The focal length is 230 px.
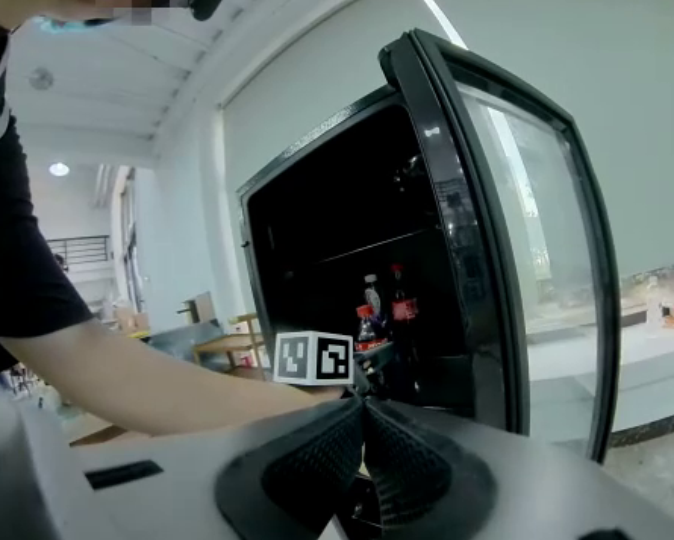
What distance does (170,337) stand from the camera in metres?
1.181

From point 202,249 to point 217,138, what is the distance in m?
0.950

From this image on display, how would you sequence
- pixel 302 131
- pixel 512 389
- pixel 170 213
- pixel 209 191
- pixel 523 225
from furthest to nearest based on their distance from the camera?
pixel 170 213, pixel 209 191, pixel 302 131, pixel 523 225, pixel 512 389

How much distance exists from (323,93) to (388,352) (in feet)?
4.697

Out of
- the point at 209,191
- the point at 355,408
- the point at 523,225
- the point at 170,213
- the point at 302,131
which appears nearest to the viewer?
the point at 355,408

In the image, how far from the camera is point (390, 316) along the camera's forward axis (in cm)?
54.8

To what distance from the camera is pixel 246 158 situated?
155.7 centimetres

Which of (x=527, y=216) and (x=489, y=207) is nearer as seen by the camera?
(x=489, y=207)

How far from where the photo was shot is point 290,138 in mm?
1317

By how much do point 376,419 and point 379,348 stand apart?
0.886 feet

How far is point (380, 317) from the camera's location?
55.7 centimetres

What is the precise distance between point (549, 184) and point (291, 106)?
4.991ft

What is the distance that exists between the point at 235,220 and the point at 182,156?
93.5 cm

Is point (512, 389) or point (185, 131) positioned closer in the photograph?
point (512, 389)

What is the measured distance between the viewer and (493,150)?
0.204m

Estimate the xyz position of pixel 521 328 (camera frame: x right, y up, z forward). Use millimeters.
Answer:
(141, -45, 140)

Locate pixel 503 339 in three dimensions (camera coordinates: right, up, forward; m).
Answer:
(0.123, -0.051, 0.140)

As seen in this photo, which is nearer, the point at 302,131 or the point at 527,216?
the point at 527,216

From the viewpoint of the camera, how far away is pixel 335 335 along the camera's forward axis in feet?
0.948

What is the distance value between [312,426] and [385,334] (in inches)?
19.76

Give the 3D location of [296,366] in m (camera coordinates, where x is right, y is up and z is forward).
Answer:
(-0.052, -0.117, 0.267)

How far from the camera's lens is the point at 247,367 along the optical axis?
4.643ft

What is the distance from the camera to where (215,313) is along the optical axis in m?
1.548
